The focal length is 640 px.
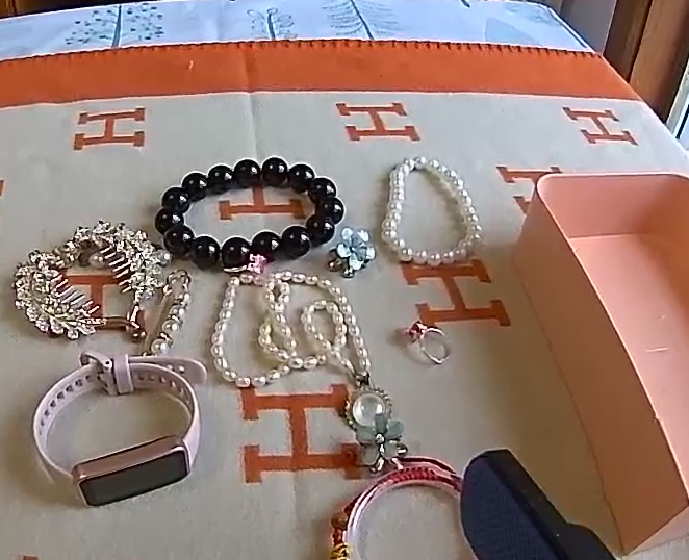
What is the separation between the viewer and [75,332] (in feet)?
0.878

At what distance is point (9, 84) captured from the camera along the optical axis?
1.359 feet

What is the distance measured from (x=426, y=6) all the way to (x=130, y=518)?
0.506 m

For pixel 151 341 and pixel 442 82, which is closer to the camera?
pixel 151 341

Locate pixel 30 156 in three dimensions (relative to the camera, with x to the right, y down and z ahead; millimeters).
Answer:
(-191, -78, 357)

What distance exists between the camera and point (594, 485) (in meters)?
0.249

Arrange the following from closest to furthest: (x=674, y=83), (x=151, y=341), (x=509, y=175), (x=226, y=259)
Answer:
(x=151, y=341) → (x=226, y=259) → (x=509, y=175) → (x=674, y=83)

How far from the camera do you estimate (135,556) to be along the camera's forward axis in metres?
0.208

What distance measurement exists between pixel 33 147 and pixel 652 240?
15.24 inches

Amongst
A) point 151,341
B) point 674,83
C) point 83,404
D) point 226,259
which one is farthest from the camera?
point 674,83

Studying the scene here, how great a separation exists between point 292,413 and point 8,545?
125 millimetres

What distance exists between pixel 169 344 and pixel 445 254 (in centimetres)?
14.4

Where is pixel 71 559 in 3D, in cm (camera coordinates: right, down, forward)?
(-9.5, 10.4, 20.2)

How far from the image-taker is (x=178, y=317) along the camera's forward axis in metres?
0.281

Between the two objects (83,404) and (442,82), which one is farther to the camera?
(442,82)

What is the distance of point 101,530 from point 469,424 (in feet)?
0.504

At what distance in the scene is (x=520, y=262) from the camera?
1.056ft

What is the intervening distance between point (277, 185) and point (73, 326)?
141mm

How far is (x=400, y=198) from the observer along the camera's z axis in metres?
0.348

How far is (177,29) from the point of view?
0.487 m

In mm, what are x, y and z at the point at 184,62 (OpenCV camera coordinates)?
(-113, -161, 444)

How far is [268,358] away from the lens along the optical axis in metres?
0.275
